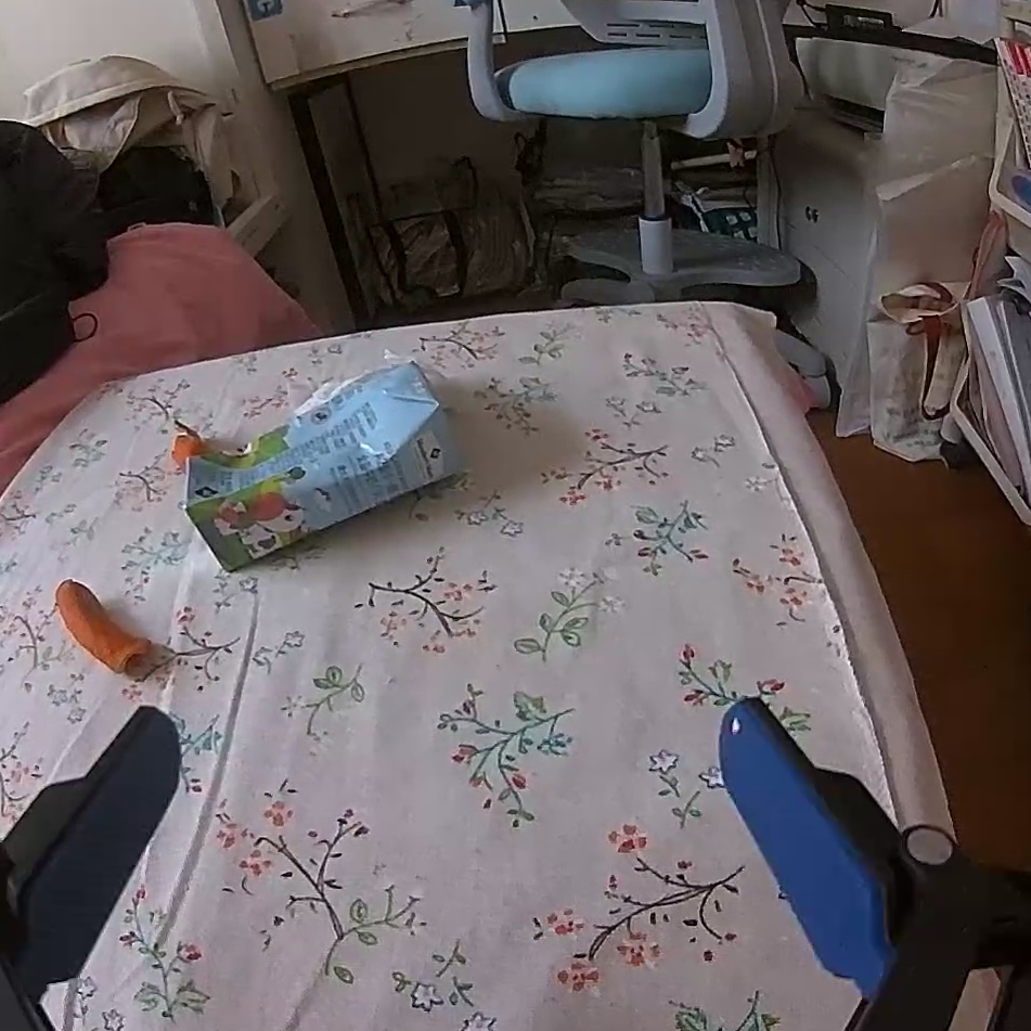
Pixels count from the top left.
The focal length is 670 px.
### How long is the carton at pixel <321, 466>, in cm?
around 12.1 centimetres

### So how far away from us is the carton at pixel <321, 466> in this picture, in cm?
Its depth is about 28.8 centimetres.

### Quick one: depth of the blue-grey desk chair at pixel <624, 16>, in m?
It's 0.572 metres away.

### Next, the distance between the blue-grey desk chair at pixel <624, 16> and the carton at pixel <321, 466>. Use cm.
That's roughly 67.0 centimetres.

